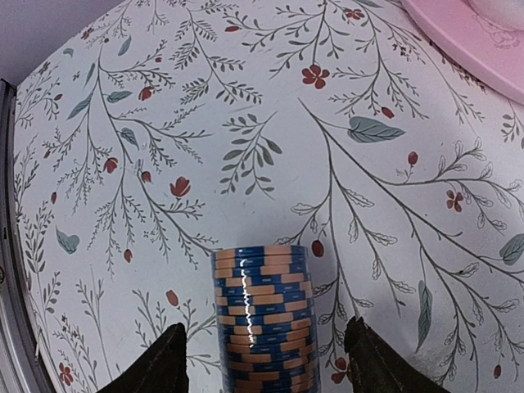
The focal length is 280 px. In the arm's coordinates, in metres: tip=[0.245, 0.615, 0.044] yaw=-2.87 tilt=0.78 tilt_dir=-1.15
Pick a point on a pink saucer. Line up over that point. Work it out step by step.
Pink saucer: at (470, 36)
Spot straight below the gripper: (266, 337)
Offset right in the image: about 0.162 m
Offset up in the image: about 0.182 m
Image right, in the arm's axes = (cos(yaw), sin(yaw)) = (cos(-2.87), sin(-2.87)) = (-0.963, -0.268)
Image up, in the arm's axes = (-sin(yaw), cos(yaw)) = (0.268, -0.963)
Move = offset right * image right + offset up * image up = 0.162 * (-0.963, -0.268) + 0.182 * (0.268, -0.963) = (-0.107, -0.219) m
New position = tip + move = (0.245, 0.615) + (-0.107, -0.219) = (0.138, 0.396) m
Length of the move = sqrt((-0.107)^2 + (-0.219)^2) = 0.244 m
Lined up already (within 0.02 m)? 0.244 >= 0.02, so no
